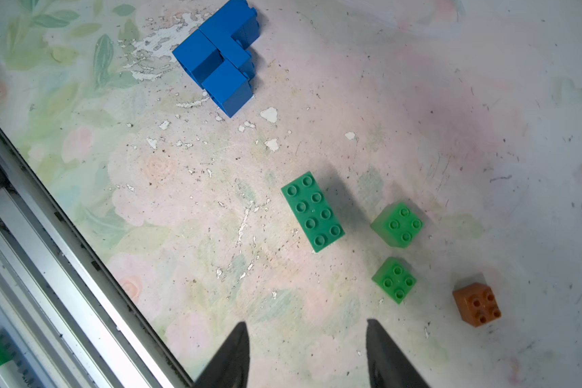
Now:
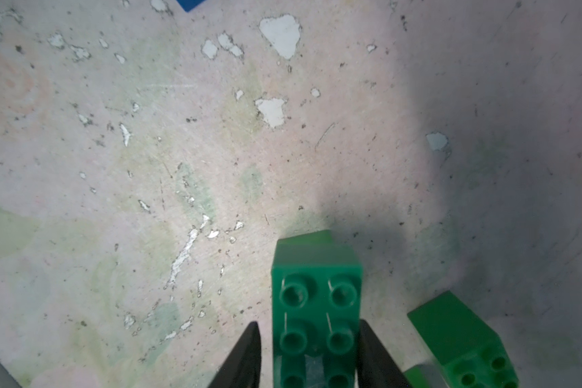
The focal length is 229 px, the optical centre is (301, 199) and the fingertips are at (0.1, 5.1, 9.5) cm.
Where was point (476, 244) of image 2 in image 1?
[390, 176]
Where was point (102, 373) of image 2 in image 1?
[206, 313]
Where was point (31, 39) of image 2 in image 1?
[168, 146]
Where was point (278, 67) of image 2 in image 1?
[271, 127]
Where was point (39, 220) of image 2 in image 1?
[171, 226]
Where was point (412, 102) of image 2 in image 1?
[333, 123]
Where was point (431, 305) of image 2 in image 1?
[380, 215]
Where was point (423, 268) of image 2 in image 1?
[368, 197]
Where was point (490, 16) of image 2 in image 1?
[352, 83]
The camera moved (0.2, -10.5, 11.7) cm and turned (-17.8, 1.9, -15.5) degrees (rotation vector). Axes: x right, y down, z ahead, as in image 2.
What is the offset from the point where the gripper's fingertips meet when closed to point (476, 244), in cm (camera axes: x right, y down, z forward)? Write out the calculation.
Same point in image 1: (390, 176)
Lens distortion: small
With the camera's turn undone = (390, 176) rotated by (17.8, -1.9, 15.5) degrees = (400, 127)
Parallax in y = 127 - 244 = -117 px
Pixels from centre = 127 - 199 = -72 px
Depth = (focal length * move down - pixels from centre * move ahead) / parallax = (229 * (-10.5) - (-72) * 11.7) / (-117) = (-2404.5 - (-842.4)) / (-117) = -1562.1 / (-117) = 13.4 cm
Right of the camera ≈ 10.3 cm
Down from the camera ≈ 2.4 cm
From the fingertips = (right, down, depth) - fingertips = (10.3, 2.4, 13.4) - (0.1, 5.1, 9.5) = (10.2, -2.7, 3.9) cm
Is that point where the fingertips would close? no
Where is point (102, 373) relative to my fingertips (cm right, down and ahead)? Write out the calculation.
Same point in image 1: (206, 313)
Lens distortion: small
With the camera's turn undone = (206, 313) rotated by (17.8, -1.9, 15.5) degrees = (189, 208)
Parallax in y = 208 - 373 = -165 px
Pixels from centre = 208 - 199 = 9 px
Depth = (focal length * move down - pixels from centre * move ahead) / parallax = (229 * (-10.5) - 9 * 11.7) / (-165) = (-2404.5 - 105.3) / (-165) = -2509.8 / (-165) = 15.2 cm
Right of the camera ≈ -13.3 cm
Down from the camera ≈ 10.8 cm
From the fingertips = (right, down, depth) - fingertips = (-13.3, 10.8, 15.2) - (0.1, 5.1, 9.5) = (-13.4, 5.7, 5.7) cm
Is that point where the fingertips would close? no
